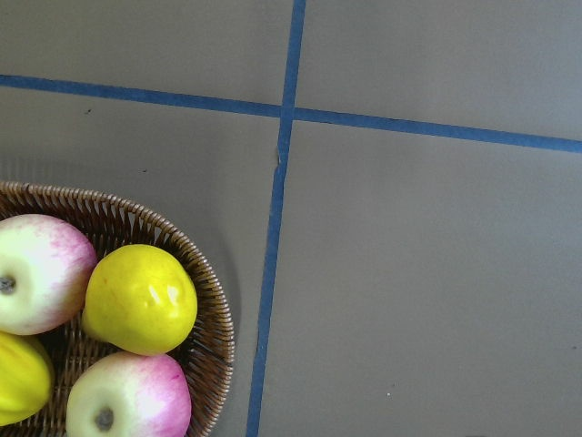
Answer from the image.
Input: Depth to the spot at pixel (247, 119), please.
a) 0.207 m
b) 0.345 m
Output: b
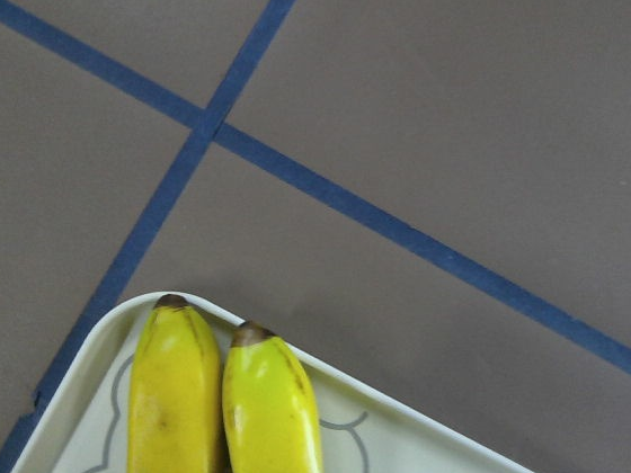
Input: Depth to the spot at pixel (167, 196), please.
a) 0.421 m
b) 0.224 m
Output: b
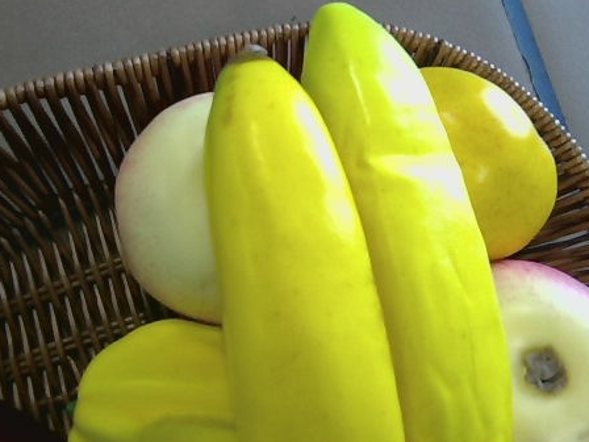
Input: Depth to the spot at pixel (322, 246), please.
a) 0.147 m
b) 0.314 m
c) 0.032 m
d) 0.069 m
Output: a
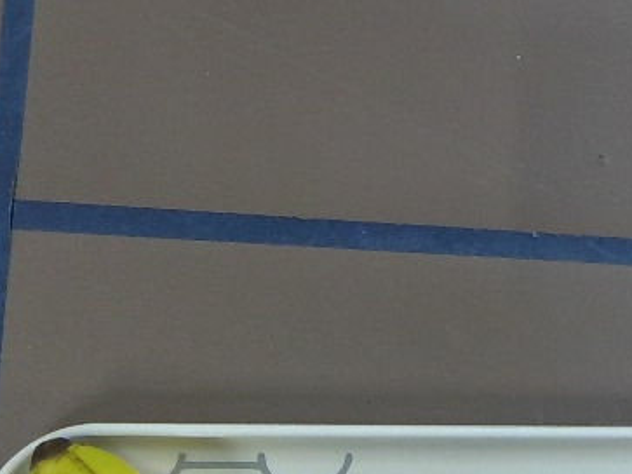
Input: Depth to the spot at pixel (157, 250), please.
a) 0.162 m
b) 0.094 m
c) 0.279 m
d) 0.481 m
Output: c
